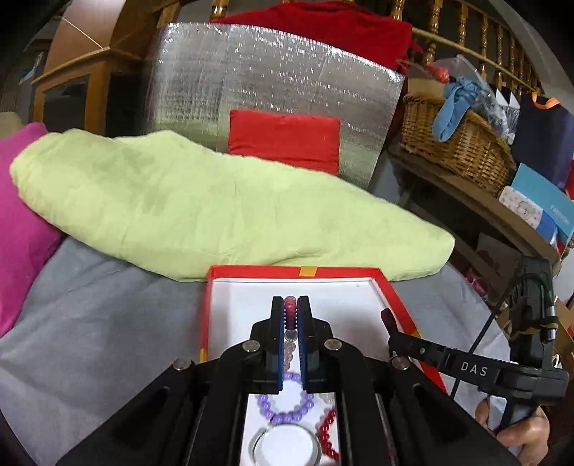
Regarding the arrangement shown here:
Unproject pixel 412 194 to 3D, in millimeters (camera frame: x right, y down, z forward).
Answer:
(630, -260, 960)

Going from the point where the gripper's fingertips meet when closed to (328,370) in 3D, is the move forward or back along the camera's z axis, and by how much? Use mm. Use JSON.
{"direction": "back", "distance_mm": 59}

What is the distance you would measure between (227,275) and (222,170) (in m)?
0.236

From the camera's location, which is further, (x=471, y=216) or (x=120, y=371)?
(x=471, y=216)

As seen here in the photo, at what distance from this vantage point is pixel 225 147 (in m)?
0.751

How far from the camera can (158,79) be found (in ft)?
1.755

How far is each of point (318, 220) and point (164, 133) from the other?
19.14 inches

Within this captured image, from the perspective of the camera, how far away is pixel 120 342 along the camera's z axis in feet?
0.590

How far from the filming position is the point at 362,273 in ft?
1.124

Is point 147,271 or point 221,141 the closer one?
point 147,271

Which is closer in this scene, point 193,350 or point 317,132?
point 193,350

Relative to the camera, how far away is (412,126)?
597 mm

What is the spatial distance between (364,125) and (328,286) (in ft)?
2.446

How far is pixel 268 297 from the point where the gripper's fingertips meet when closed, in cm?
16.4

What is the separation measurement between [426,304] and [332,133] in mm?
670

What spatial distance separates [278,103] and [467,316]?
0.883 meters

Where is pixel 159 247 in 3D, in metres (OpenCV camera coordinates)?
(-0.159, 0.001, 0.245)

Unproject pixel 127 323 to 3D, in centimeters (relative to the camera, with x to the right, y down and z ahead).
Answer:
(-19.2, 9.3, 20.2)

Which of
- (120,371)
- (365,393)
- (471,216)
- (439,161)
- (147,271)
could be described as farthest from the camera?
(471,216)

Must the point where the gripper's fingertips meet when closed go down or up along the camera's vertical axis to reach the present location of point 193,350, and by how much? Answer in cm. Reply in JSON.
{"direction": "down", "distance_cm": 8.0}

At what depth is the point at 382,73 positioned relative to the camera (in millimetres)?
606

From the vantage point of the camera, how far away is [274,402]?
17.5 cm

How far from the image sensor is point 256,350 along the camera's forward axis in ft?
0.249

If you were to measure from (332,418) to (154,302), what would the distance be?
0.250 m

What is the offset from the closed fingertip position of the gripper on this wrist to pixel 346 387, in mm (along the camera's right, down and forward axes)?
(18, 9, -75)

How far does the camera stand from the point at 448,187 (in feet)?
1.834

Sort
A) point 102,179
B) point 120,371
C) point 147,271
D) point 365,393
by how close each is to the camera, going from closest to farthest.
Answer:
1. point 365,393
2. point 120,371
3. point 102,179
4. point 147,271
